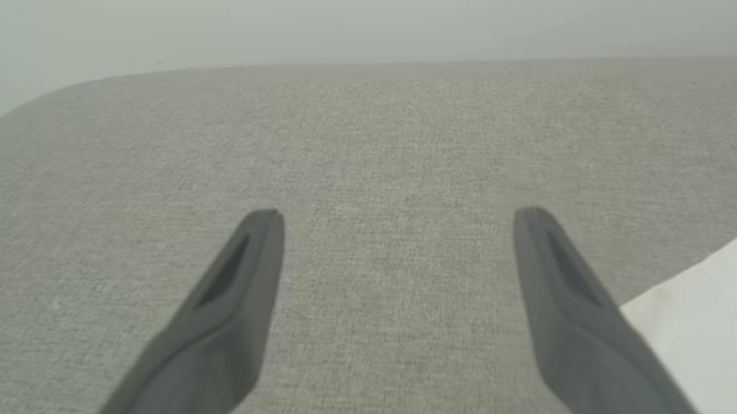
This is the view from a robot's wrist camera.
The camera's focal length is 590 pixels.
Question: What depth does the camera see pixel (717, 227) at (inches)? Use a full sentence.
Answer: The camera sees pixel (717, 227) at a depth of 9.1 inches.

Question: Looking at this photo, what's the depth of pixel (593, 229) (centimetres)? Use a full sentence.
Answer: Pixel (593, 229) lies at roughly 24.1 centimetres from the camera.

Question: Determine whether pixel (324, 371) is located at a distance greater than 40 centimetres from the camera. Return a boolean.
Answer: False

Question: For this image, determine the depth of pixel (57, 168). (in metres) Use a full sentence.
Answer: The range from the camera to pixel (57, 168) is 0.352 metres.

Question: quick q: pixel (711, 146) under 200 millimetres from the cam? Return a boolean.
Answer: False

